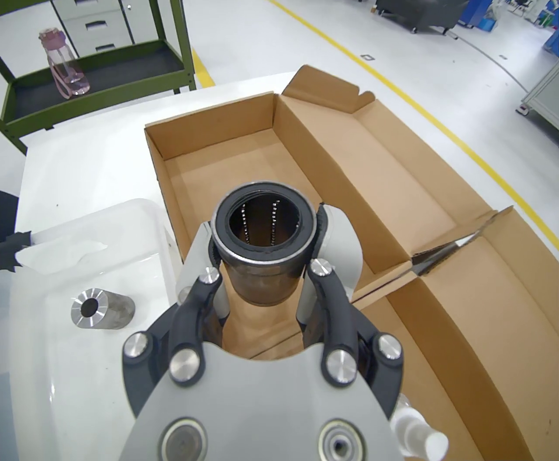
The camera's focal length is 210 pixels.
- Is the silver metal cylinder more than 7.3 cm wide, edge to edge?
- No.
- Depth to the silver metal cylinder, please.
- 19.4 cm.
- What depth does the camera see the black linear bearing at?
- 9.6 cm.
